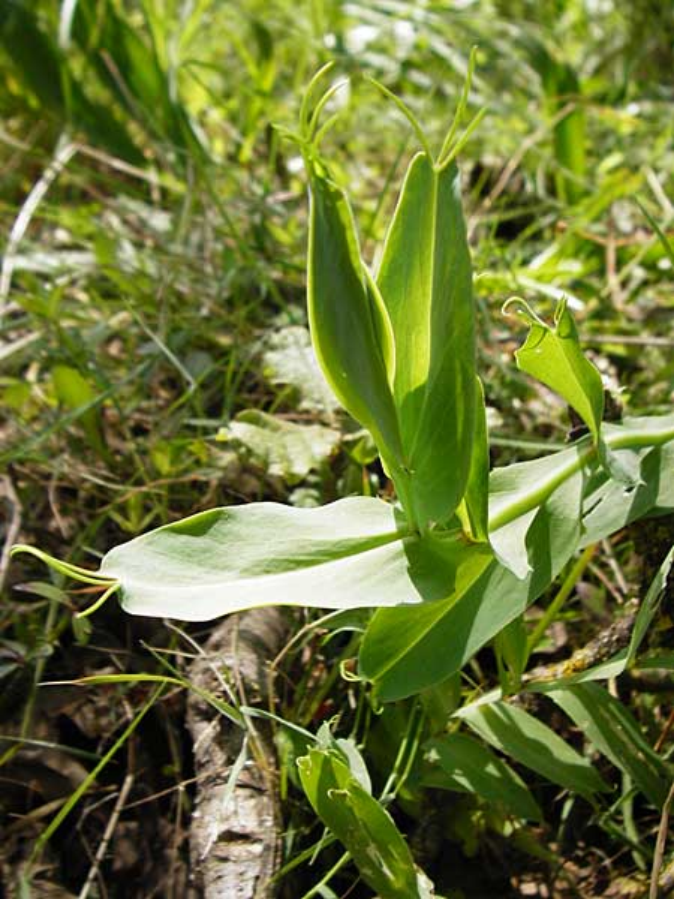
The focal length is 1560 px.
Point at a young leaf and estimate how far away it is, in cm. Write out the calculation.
Pixel: (286, 562)
Opposite edges: (101, 568), (487, 553)
Size in the image = sqrt((487 - 101)**2 + (568 - 553)**2) = 386 px
Actual size ~ 9.0 cm
Depth = focal length * actual size / size in the image = 1560 * 9.0 / 386 = 36.4 cm
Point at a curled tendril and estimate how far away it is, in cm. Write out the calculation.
Pixel: (74, 574)
Opposite edges: (15, 544), (111, 595)
Size in the image = sqrt((111 - 15)**2 + (595 - 544)**2) = 109 px
Actual size ~ 2.5 cm
Depth = focal length * actual size / size in the image = 1560 * 2.5 / 109 = 35.8 cm
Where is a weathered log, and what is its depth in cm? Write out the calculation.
Pixel: (235, 761)
Opposite edges: (232, 896), (238, 615)
Size in the image = sqrt((238 - 232)**2 + (896 - 615)**2) = 281 px
Actual size ~ 7.5 cm
Depth = focal length * actual size / size in the image = 1560 * 7.5 / 281 = 41.6 cm
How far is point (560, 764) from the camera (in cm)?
41.2
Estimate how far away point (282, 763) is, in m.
0.42
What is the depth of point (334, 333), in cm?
34.4
